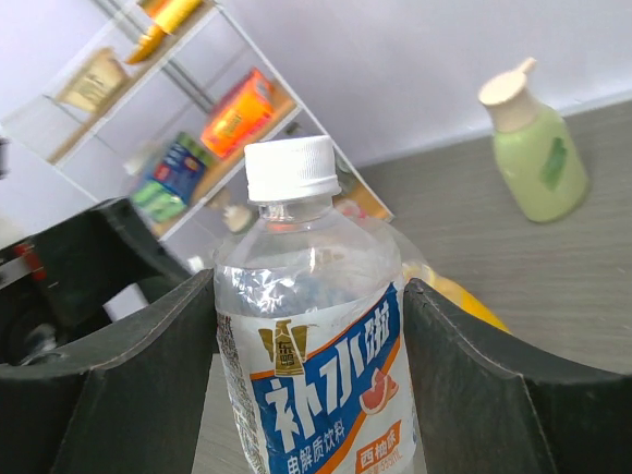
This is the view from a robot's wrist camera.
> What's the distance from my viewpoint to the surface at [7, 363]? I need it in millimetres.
around 201 mm
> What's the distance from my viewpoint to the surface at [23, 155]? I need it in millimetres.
around 703 mm
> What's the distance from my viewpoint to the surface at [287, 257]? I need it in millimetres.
around 132 mm
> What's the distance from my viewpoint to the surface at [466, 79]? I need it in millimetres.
around 657 mm
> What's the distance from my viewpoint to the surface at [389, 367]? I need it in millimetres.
around 136 mm
